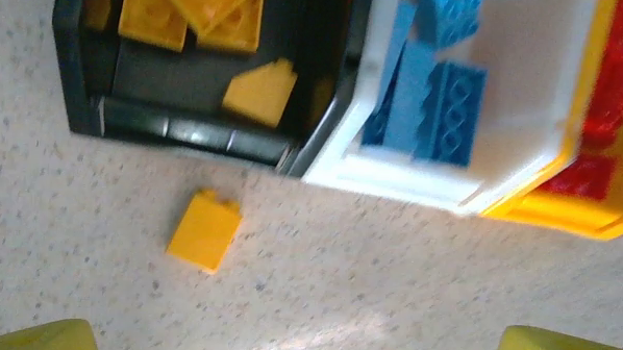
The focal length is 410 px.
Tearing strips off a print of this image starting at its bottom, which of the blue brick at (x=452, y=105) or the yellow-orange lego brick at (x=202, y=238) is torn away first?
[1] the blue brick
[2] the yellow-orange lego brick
2
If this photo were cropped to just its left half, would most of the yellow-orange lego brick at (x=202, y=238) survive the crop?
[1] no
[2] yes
2
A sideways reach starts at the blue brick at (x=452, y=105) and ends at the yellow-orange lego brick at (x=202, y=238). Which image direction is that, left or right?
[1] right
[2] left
2
